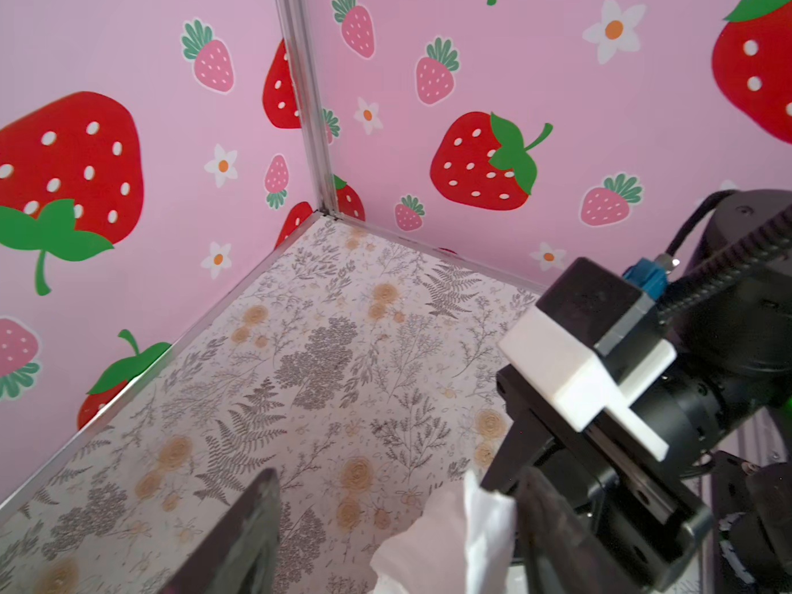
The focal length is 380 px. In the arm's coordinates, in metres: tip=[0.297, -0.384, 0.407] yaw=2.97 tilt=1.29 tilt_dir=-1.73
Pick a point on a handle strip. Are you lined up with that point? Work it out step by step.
Handle strip: at (456, 531)
Spot straight below the gripper: below the picture
Gap right in the picture ≈ 0.012 m
Gap up in the picture ≈ -0.011 m (measured parallel to the ground, though from here the point appears above the landing spot)
Picture right, in the arm's axes = (cos(yaw), sin(yaw)) = (cos(2.97), sin(2.97)) = (-0.985, 0.171)
Picture up, in the arm's axes = (-sin(yaw), cos(yaw)) = (-0.171, -0.985)
Move = gap right × picture right + gap up × picture up = 0.012 × (-0.985, 0.171) + (-0.011) × (-0.171, -0.985) = (-0.010, 0.013) m
New position = tip + move = (0.297, -0.384) + (-0.010, 0.013) = (0.287, -0.371) m
Length of the move = √((-0.010)² + 0.013²) = 0.016 m
Lined up (within 0.02 m)? 0.016 < 0.02, so yes
